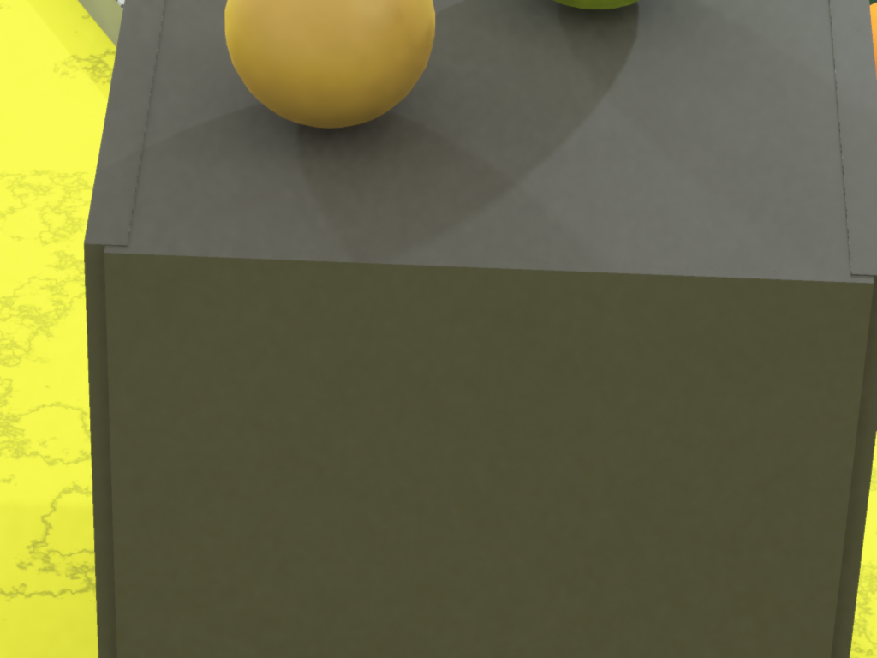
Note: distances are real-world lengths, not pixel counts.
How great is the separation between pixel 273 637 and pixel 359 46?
0.208 metres

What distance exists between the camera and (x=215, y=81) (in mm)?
1316

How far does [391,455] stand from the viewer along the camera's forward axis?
128.7cm

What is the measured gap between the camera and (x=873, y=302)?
1.248 metres

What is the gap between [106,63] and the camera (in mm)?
1900

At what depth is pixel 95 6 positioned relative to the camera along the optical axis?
1.920m

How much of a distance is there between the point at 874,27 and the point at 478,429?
0.615 metres

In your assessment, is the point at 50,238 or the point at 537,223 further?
the point at 50,238

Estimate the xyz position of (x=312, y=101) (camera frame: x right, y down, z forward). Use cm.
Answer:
(-3.9, -7.1, 126.4)

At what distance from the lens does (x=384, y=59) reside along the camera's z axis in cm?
125.9

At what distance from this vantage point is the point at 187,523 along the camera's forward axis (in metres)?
1.308

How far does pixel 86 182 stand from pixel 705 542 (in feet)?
1.935

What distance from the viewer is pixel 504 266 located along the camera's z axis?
124.1 cm

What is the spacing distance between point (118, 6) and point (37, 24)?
0.053m

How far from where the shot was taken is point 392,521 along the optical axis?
4.279ft

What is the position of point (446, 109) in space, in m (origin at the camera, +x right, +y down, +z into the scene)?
(0.003, -0.071, 1.307)

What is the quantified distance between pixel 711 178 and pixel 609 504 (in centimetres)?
10.9

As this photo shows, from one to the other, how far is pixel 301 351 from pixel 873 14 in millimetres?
651

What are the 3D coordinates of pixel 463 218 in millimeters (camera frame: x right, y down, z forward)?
(8, -34, 1260)

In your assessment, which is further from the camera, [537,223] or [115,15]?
[115,15]
